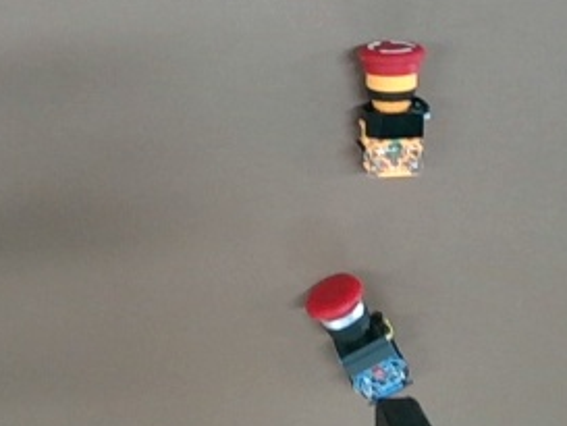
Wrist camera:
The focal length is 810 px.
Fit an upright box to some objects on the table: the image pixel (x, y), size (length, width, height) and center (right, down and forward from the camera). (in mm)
- red emergency stop button: [381, 57]; [35, 17, 30]; [61, -92, 476] mm

